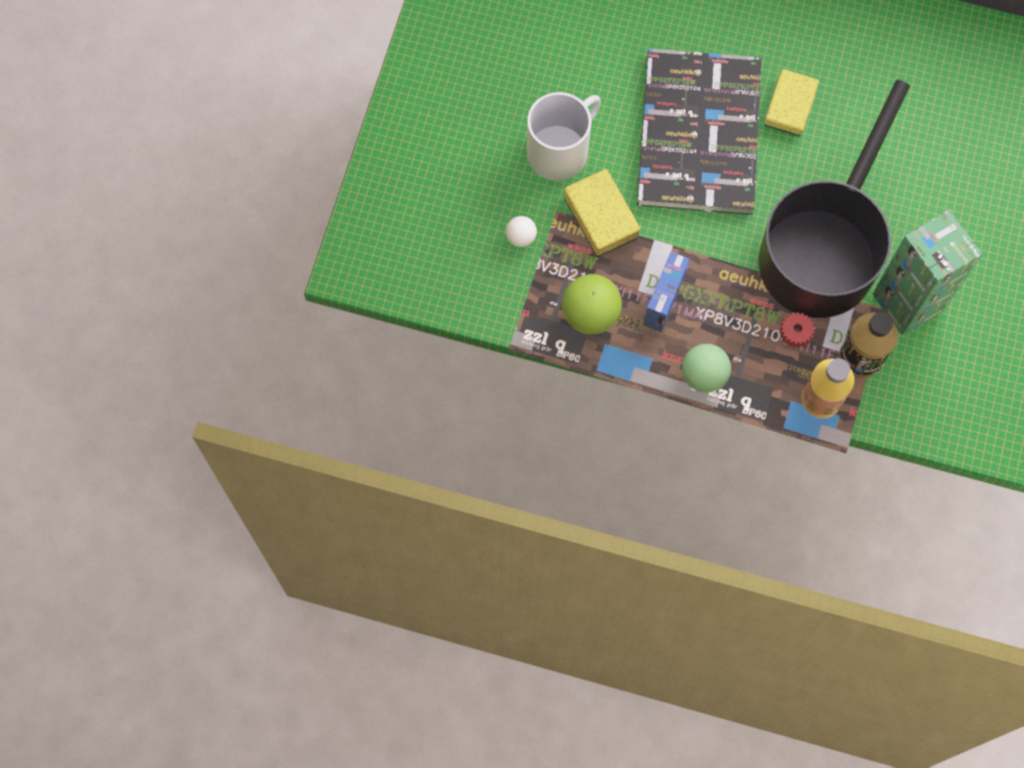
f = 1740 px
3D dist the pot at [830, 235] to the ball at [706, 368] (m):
0.30
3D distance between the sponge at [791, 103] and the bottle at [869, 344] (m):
0.41
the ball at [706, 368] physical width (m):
0.06
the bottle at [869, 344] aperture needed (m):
0.06
